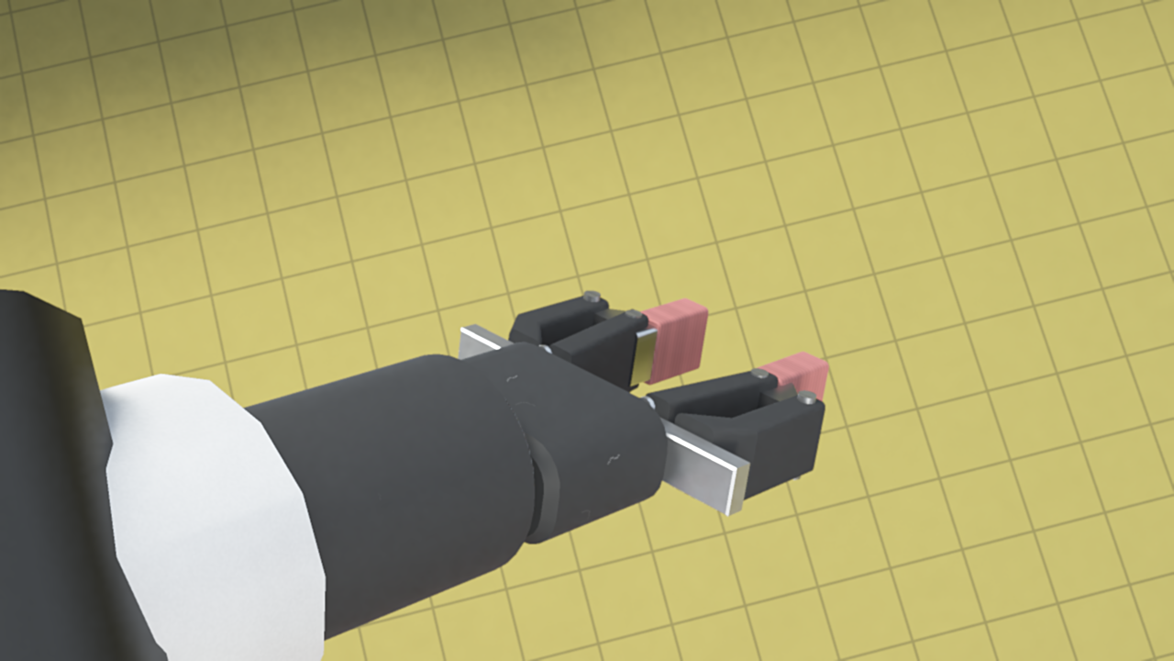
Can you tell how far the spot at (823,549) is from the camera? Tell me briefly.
69 centimetres from the camera.
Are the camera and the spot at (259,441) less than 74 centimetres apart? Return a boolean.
true
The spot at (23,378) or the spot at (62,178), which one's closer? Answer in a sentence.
It's the spot at (23,378).
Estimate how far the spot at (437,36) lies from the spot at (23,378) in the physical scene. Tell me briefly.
Straight line: 44 centimetres.
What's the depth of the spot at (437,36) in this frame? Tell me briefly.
Somewhere near 75 centimetres.
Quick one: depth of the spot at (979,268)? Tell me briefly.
Somewhere near 72 centimetres.
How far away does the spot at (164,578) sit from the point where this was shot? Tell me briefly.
34 centimetres.
